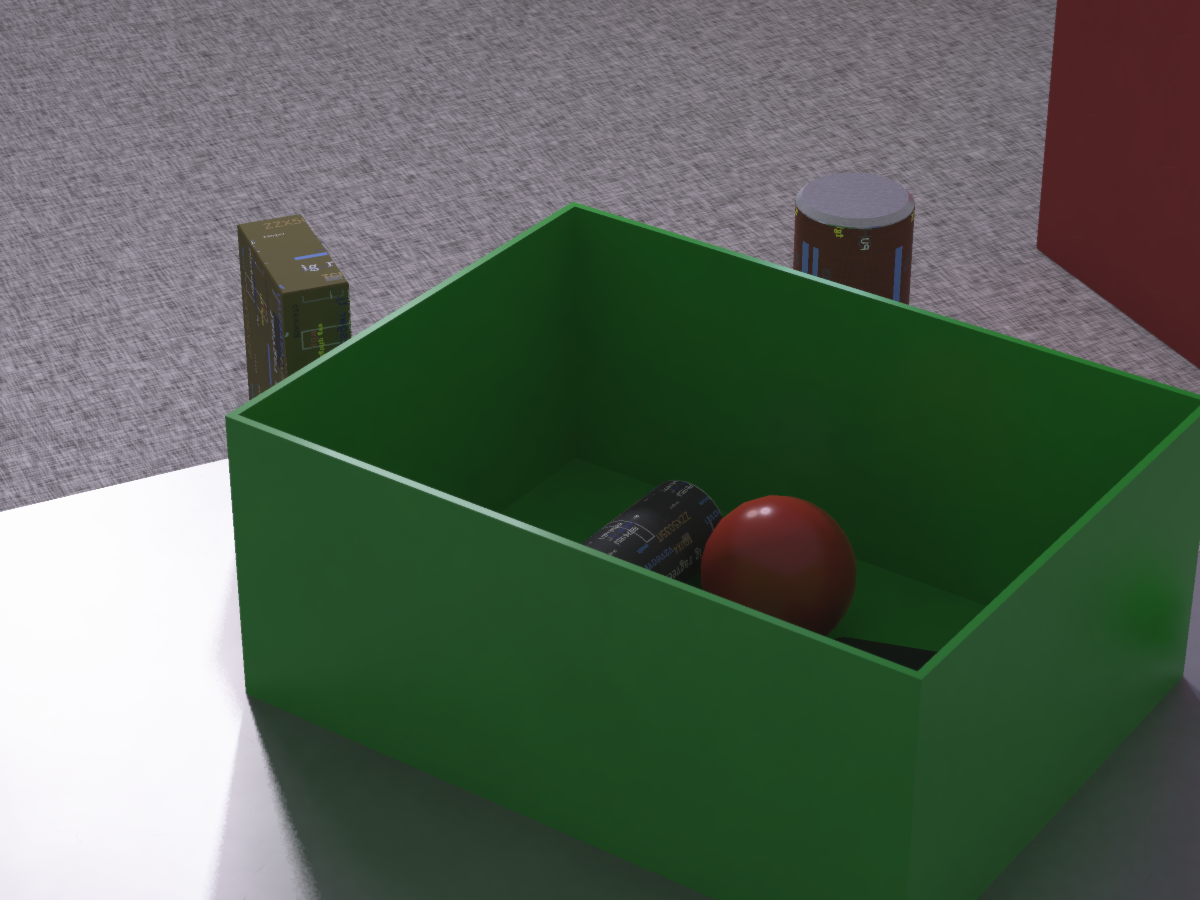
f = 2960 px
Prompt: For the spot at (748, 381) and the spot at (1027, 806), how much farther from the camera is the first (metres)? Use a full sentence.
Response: The spot at (748, 381) is more remote from the camera than the spot at (1027, 806) by 0.23 metres.

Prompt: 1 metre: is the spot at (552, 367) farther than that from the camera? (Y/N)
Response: Y

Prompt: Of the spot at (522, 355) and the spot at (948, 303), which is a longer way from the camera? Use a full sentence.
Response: Of the spot at (522, 355) and the spot at (948, 303), the camera is farther from the spot at (948, 303).

